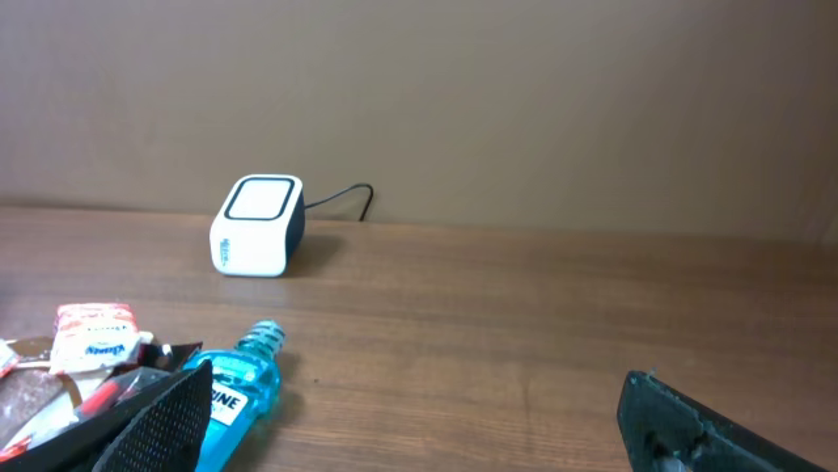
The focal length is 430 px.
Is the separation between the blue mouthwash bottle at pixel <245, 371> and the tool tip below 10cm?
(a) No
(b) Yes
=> a
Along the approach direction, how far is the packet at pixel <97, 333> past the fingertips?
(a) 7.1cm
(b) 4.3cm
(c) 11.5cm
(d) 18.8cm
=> d
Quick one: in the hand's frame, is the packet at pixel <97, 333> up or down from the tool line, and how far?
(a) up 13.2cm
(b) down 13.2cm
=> b
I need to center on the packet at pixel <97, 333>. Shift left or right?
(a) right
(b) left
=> b
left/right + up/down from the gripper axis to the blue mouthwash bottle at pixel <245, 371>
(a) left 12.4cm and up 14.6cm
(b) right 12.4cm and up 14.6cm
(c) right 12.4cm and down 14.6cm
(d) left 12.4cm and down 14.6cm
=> d
